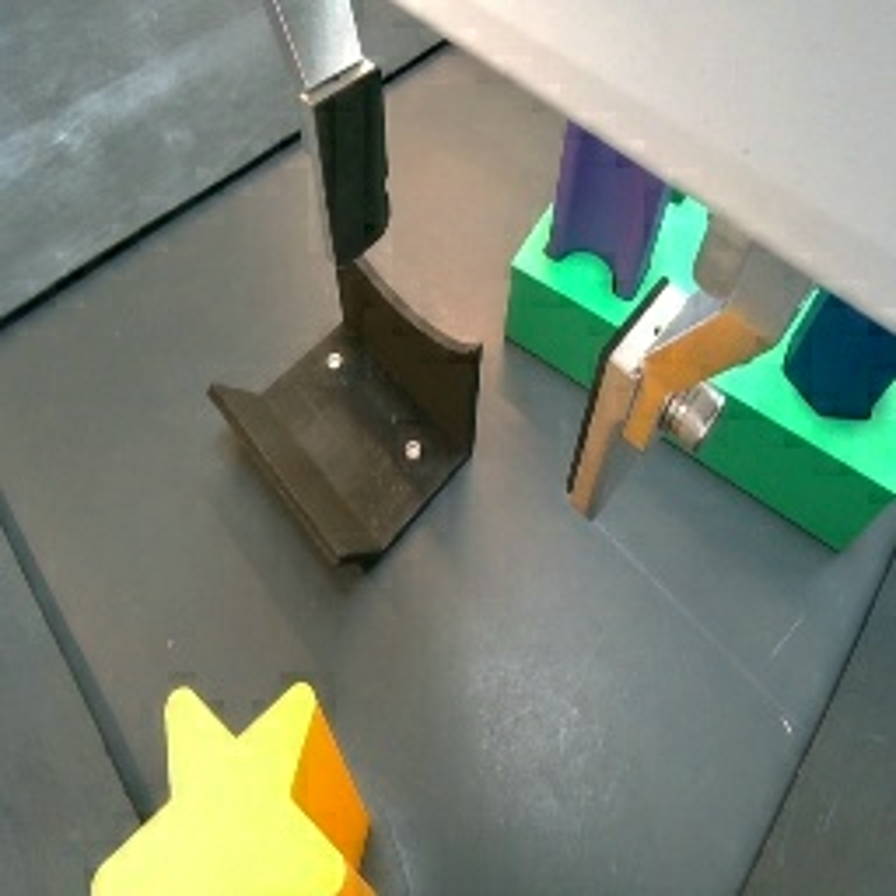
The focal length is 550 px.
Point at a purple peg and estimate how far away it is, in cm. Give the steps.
Location: (607, 208)
Endpoints: (558, 198), (655, 227)
Size in the image = sqrt((655 - 558)^2 + (227 - 198)^2) = 101 px
True size ≈ 5.8 cm
Depth = focal length * true size / size in the image = 550 * 5.8 / 101 = 31.6 cm
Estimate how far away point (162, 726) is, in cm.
27.3
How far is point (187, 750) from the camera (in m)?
0.126
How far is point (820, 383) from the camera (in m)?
0.293
